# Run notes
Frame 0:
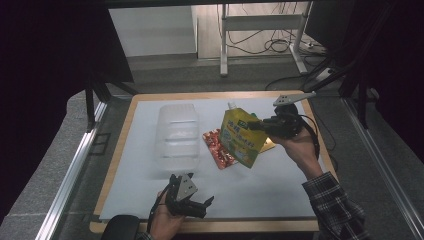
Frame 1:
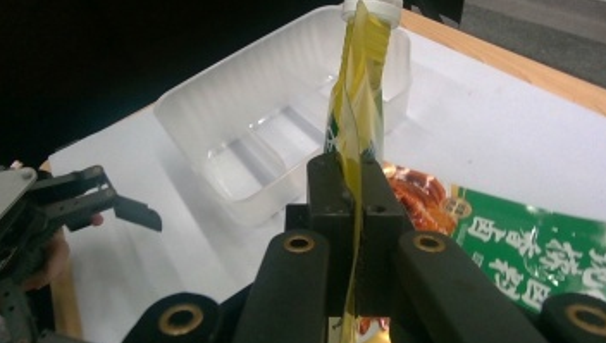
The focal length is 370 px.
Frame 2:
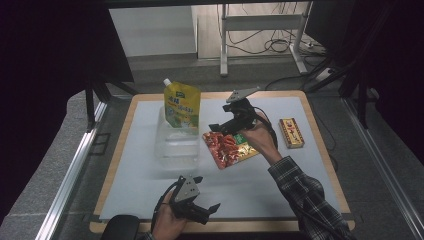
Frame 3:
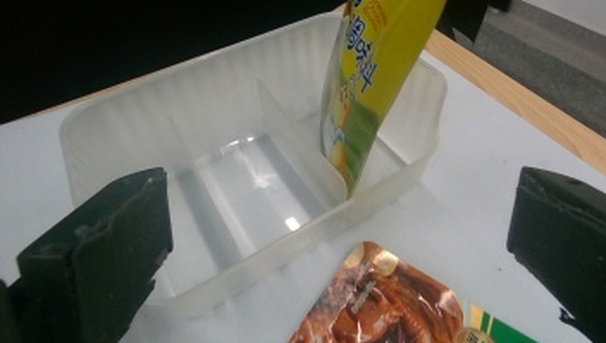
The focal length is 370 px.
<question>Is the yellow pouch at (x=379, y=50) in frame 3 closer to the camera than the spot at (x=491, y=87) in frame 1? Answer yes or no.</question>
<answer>yes</answer>
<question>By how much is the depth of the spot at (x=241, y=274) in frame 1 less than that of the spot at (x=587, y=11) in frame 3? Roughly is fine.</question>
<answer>1016 mm</answer>
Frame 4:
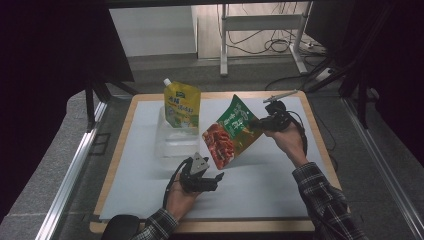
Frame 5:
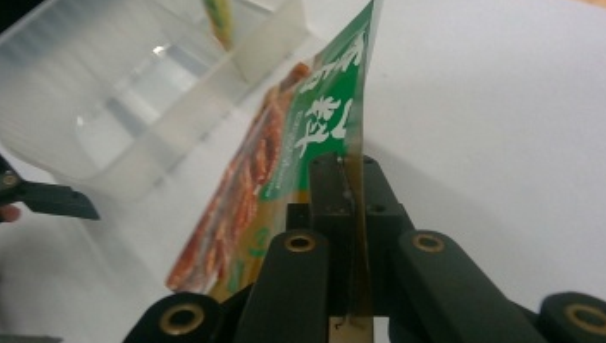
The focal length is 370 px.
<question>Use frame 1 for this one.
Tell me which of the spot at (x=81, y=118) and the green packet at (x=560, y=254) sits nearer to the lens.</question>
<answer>the green packet at (x=560, y=254)</answer>
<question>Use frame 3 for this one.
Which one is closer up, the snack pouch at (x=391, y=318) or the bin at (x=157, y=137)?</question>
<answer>the snack pouch</answer>
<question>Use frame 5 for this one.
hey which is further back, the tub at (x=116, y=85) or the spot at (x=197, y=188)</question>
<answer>the tub at (x=116, y=85)</answer>
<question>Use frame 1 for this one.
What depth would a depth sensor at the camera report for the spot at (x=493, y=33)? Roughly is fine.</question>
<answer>around 1510 mm</answer>
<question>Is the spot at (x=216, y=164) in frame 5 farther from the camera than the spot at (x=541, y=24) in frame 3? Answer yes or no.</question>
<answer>no</answer>
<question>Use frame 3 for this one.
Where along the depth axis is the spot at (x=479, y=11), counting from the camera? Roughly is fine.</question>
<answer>around 1173 mm</answer>
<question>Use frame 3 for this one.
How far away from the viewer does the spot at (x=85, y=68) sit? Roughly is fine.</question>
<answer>around 1122 mm</answer>
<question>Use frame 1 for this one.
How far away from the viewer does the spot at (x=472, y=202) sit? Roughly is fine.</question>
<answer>around 314 mm</answer>
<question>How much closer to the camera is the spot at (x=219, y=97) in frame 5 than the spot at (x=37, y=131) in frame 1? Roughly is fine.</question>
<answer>886 mm</answer>
